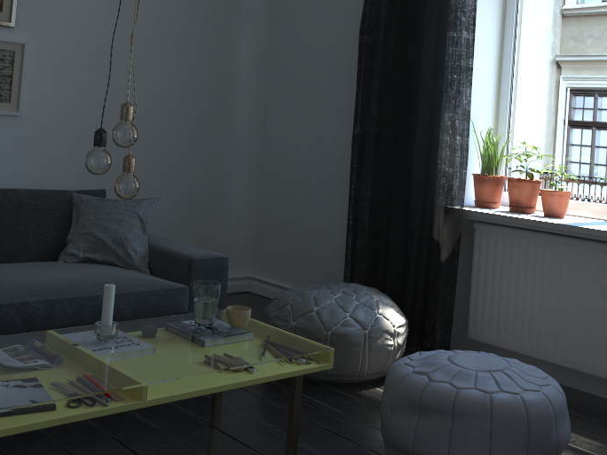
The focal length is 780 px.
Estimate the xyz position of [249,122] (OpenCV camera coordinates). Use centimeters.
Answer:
(-36, -70, 522)

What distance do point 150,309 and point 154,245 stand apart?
0.52 meters

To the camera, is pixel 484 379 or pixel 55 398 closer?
pixel 484 379

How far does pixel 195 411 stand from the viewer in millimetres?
3136

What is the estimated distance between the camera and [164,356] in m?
10.9

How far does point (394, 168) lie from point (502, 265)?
76 centimetres

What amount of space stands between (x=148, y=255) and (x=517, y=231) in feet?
5.97

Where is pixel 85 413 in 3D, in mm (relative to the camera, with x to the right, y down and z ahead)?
(-545, 459, 2070)

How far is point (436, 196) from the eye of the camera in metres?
4.06

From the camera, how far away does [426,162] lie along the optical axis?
160 inches

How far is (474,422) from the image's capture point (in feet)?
7.96

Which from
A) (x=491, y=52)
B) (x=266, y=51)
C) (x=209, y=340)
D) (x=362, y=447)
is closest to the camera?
(x=362, y=447)

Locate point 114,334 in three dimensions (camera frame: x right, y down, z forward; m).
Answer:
(-0.59, 0.33, 2.56)

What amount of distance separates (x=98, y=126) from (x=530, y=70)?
2.48 metres

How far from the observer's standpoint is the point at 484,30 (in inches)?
169

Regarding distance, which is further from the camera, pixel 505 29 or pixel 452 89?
pixel 505 29

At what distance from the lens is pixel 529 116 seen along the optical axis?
170 inches

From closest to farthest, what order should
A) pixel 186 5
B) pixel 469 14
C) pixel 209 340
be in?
pixel 469 14 → pixel 186 5 → pixel 209 340

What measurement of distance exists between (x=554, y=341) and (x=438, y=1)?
1782mm

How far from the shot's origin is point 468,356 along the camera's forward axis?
273 cm

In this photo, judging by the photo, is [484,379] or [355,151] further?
[355,151]

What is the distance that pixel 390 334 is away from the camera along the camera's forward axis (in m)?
3.61

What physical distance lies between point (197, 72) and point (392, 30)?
135 cm
